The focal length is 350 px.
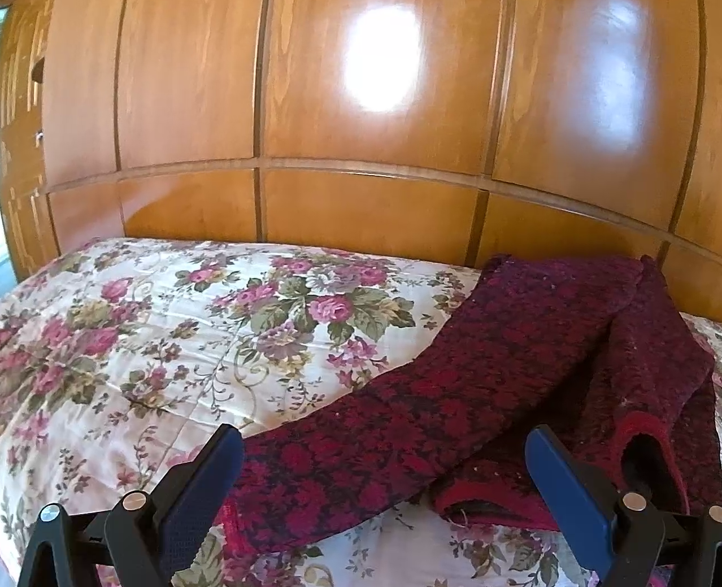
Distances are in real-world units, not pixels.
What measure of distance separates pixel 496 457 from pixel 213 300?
377mm

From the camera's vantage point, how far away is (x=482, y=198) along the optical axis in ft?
1.780

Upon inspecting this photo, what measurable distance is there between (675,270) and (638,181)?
0.219 metres

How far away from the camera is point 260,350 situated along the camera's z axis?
35.0 cm

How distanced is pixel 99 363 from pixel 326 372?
0.865 ft

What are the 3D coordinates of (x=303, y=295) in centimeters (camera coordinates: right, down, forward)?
(-7.3, 0.1, 43.7)

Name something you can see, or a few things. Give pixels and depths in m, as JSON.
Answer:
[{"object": "floral bedspread", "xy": [121, 351], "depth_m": 0.326}]

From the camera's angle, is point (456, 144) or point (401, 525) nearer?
point (401, 525)

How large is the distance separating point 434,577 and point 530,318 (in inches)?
10.22

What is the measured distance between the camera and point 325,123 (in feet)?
1.753

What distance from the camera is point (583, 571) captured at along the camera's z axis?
0.457ft

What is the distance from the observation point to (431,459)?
19.2 centimetres

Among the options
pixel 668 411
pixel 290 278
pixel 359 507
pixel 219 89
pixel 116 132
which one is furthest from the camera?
pixel 116 132

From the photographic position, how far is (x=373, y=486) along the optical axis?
0.182 meters

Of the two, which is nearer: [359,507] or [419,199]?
[359,507]

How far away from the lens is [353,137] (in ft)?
1.763

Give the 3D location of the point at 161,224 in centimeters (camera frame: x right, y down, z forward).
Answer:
(-44.6, -16.6, 68.1)

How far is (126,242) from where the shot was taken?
587mm
